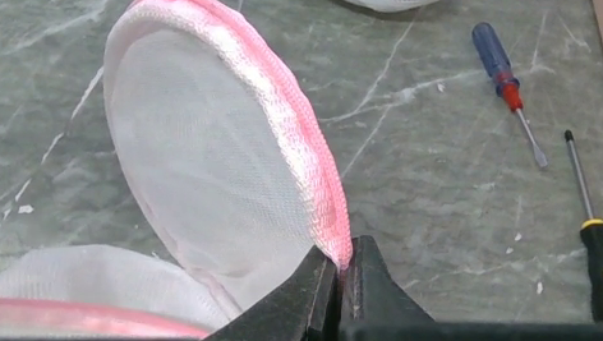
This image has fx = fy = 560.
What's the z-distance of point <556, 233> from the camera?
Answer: I'd say 14.8 inches.
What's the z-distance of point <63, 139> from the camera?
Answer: I'd say 15.6 inches.
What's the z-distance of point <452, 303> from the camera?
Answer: I'd say 13.3 inches.
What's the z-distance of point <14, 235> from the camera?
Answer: I'd say 13.8 inches.
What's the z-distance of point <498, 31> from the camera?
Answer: I'd say 20.2 inches.
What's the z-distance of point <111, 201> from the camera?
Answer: I'd say 14.5 inches.
